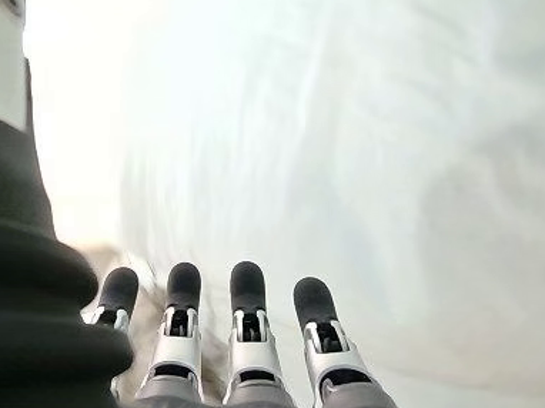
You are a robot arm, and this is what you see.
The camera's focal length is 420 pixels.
Prompt: Does the spot at pixel 207,231 sit beyond the 20 cm mark from the camera?
Response: Yes.

Prompt: Tell me how far it is between the spot at pixel 190,36 and the spot at pixel 223,228. I need it in centimeters.
Response: About 25.2 cm, straight-line.

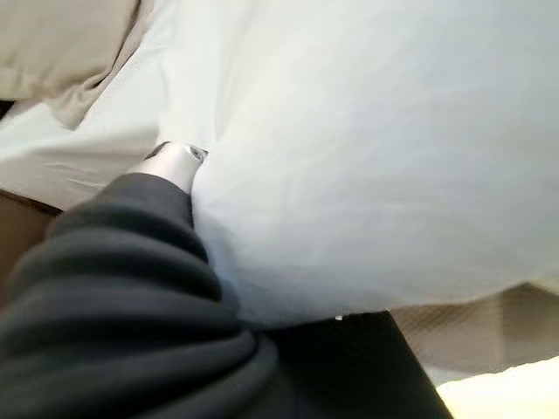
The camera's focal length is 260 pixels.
Prompt: Does the spot at pixel 57,206 sit beyond the 20 cm mark from the camera?
Response: Yes.

Prompt: Tell me how far it is between the spot at pixel 29,204 and the spot at pixel 149,76. I need it in centimeters.
Response: About 31.6 cm, straight-line.

